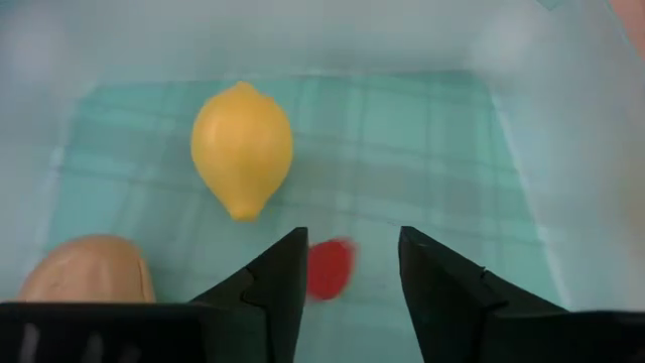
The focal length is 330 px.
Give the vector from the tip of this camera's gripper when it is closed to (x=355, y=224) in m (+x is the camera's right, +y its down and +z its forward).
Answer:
(0.004, 0.000, 0.047)

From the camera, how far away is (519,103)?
17.5cm

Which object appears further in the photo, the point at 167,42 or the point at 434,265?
the point at 167,42

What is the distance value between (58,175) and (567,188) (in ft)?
0.797

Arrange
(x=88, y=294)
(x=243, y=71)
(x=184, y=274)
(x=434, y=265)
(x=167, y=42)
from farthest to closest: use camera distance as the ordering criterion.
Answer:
1. (x=243, y=71)
2. (x=167, y=42)
3. (x=184, y=274)
4. (x=88, y=294)
5. (x=434, y=265)

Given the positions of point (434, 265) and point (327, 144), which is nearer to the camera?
point (434, 265)

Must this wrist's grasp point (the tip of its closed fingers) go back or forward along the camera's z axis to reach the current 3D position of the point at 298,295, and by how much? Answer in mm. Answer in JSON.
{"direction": "back", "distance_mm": 24}

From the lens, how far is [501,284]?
6.5 centimetres

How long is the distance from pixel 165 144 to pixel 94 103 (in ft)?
0.159

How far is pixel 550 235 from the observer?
0.527ft

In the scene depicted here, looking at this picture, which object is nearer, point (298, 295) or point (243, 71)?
point (298, 295)

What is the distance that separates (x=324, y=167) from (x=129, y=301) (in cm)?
10.0

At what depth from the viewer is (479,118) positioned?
7.33 inches

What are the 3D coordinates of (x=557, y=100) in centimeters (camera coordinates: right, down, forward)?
(10.8, -3.9, 15.1)

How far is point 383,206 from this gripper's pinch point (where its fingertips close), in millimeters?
56

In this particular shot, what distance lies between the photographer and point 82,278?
10.3cm

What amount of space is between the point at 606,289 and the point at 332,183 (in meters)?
0.135

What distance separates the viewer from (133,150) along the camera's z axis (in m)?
0.165

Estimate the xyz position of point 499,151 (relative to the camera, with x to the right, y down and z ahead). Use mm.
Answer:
(96, -18, 179)

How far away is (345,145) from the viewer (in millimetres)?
173

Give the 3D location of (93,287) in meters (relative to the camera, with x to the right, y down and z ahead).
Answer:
(-0.074, 0.033, 0.103)

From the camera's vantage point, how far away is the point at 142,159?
16.3 cm

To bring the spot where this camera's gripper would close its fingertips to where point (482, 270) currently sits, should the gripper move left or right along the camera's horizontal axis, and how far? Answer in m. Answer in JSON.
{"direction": "right", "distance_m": 0.025}

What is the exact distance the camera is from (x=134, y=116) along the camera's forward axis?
0.566 ft

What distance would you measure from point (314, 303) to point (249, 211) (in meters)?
0.049

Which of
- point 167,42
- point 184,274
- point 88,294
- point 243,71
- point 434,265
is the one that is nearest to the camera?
point 434,265

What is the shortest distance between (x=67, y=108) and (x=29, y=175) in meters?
0.041
